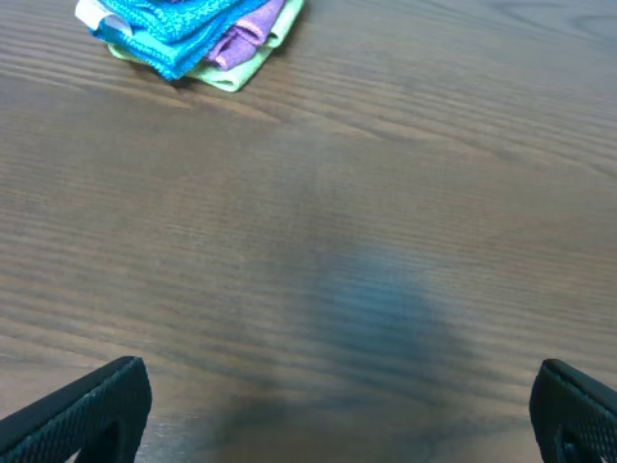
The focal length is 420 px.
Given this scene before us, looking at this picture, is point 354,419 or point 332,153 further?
point 332,153

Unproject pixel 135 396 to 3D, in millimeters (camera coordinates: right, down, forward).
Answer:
(-37, 36, 93)

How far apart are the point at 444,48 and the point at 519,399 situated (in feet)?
1.018

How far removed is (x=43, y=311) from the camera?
20.5cm

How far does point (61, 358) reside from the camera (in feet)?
0.633

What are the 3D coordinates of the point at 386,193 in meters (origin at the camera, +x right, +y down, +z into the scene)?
(0.051, -0.025, 0.268)

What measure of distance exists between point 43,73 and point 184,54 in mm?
109

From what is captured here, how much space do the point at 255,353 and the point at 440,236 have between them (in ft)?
0.427

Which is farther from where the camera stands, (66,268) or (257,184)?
(257,184)

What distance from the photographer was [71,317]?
204 mm

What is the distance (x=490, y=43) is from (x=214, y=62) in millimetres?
268

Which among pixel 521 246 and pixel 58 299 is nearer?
pixel 58 299

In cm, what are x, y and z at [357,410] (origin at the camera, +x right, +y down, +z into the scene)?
(2.3, 8.3, 19.0)

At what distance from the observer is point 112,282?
0.216m

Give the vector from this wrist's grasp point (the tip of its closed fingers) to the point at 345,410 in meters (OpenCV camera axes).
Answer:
(0.011, 0.048, 0.095)

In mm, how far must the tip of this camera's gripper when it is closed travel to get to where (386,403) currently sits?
113

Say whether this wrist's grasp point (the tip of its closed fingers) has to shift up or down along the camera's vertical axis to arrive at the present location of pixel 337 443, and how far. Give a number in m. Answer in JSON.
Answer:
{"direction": "down", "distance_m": 0.059}

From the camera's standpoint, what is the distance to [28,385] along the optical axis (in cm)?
18.6

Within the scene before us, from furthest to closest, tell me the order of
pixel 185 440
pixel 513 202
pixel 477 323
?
pixel 513 202 → pixel 477 323 → pixel 185 440

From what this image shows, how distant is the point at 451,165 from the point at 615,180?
0.132m

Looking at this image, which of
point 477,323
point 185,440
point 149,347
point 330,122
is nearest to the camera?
point 185,440

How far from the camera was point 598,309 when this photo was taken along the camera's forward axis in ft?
0.765

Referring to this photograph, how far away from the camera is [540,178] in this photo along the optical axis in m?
0.291

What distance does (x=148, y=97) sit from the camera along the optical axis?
297 millimetres

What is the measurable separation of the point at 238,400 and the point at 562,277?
0.655 feet

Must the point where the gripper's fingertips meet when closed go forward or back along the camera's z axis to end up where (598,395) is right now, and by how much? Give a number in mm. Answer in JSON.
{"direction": "back", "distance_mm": 24}

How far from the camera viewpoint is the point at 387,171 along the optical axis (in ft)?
0.915
